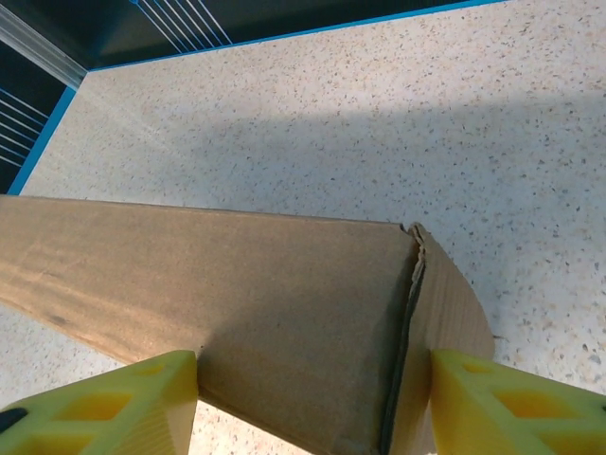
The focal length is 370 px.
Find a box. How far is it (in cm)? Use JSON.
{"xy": [314, 318], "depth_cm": 8.4}
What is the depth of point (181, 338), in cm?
10.1
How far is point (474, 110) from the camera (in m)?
0.29
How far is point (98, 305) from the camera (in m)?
0.13
